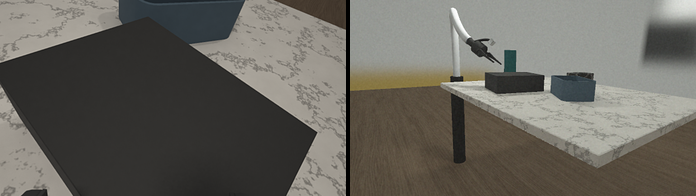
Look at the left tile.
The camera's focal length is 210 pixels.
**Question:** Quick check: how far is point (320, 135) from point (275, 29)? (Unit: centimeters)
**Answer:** 33.5cm

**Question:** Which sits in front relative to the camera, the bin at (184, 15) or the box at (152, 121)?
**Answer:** The box

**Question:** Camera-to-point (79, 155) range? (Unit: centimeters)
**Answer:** 15.1cm

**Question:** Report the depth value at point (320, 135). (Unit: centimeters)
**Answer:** 33.4cm

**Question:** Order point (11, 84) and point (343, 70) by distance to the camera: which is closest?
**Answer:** Point (11, 84)

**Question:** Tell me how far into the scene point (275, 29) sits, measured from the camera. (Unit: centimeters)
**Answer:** 56.1cm

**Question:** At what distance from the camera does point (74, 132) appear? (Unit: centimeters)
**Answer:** 16.2cm

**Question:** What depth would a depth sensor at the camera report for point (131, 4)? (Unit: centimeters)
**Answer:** 35.7cm

